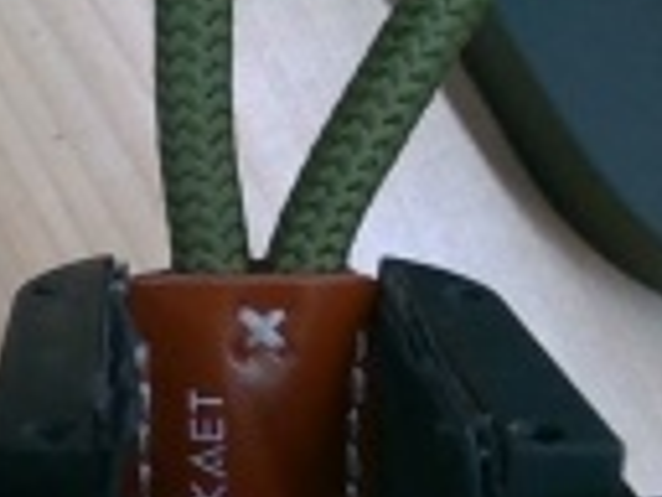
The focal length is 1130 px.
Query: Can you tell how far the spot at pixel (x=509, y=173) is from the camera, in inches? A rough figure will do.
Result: about 10 inches
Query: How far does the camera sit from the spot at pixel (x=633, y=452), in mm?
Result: about 255 millimeters
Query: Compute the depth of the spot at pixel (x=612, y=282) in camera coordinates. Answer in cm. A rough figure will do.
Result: about 26 centimeters
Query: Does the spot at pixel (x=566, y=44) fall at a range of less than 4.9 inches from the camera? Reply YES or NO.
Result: NO
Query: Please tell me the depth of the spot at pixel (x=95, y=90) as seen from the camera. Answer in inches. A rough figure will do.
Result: about 10 inches
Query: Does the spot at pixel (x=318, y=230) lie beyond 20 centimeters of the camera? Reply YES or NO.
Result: NO
